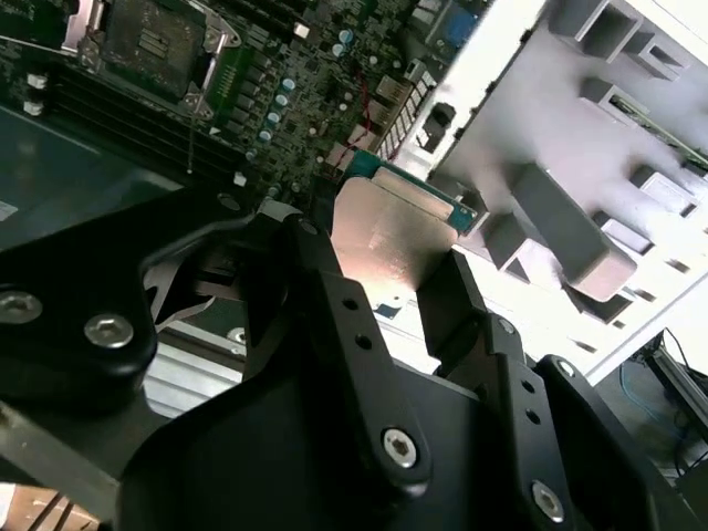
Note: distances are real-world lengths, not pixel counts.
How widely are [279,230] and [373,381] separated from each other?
2.12 inches

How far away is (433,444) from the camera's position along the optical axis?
0.073 m

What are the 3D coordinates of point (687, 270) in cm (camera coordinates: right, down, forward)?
(32.0, 0.7, 41.4)

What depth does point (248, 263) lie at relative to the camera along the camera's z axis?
105 millimetres

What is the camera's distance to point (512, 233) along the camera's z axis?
0.362m

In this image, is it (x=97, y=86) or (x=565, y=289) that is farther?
(x=565, y=289)

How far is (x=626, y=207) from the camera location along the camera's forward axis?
0.370 meters

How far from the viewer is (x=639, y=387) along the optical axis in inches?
65.91

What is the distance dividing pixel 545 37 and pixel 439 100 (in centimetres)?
19.3

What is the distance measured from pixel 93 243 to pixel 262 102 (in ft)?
0.864

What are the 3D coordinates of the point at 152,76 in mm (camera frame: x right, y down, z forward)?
(-139, -130, 304)

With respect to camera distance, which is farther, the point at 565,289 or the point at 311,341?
the point at 565,289

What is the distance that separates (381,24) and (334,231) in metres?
0.208

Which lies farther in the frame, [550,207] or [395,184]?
[550,207]

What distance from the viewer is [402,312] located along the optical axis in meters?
0.442

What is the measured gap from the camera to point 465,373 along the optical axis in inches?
4.29

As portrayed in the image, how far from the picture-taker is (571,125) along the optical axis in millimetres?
334

